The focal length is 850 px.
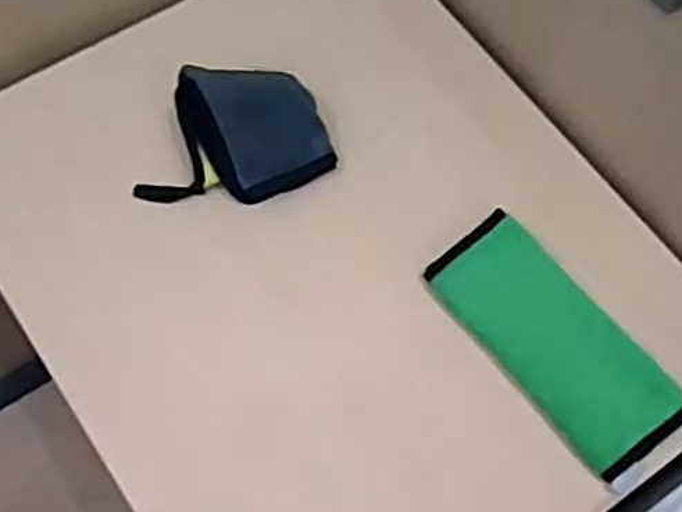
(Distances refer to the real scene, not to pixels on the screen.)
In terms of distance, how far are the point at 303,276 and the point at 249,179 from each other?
7.7 centimetres

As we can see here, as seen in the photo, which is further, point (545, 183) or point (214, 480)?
point (545, 183)

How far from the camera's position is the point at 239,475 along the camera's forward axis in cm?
54.0

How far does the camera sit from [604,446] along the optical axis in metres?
0.515

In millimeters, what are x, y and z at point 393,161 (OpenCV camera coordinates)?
(40, -70, 636)

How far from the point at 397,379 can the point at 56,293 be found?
0.234 m

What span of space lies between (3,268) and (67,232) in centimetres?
4.7

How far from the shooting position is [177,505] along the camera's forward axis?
1.710 ft

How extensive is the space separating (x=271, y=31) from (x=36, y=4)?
173 mm

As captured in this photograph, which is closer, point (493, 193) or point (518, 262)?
point (518, 262)

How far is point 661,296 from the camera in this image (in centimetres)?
58.9

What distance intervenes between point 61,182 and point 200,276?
117mm

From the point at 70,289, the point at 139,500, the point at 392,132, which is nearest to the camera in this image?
the point at 139,500

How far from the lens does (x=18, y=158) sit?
607 millimetres

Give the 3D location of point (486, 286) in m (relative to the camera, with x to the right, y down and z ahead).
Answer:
(0.095, 0.020, 0.547)

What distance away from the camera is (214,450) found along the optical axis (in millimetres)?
546

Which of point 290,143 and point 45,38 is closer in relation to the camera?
point 290,143

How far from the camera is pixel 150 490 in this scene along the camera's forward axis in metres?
0.522

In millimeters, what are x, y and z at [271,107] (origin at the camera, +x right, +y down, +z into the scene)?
(-48, -103, 601)

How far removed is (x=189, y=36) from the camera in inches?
26.76

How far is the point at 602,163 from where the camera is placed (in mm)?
620

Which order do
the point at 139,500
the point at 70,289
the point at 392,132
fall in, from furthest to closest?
the point at 392,132 → the point at 70,289 → the point at 139,500
